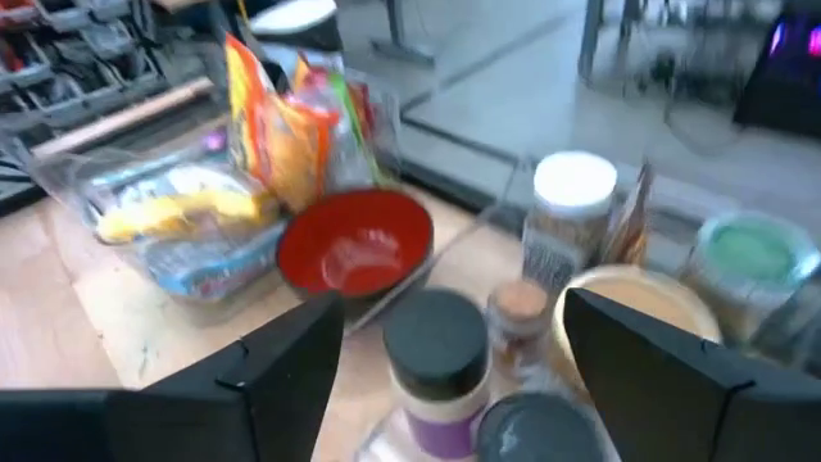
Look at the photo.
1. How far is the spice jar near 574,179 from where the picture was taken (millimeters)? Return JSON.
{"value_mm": 237}
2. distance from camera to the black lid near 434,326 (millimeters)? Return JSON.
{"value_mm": 171}
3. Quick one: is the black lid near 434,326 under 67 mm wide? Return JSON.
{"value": true}
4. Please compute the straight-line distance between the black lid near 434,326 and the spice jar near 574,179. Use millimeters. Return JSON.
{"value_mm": 127}
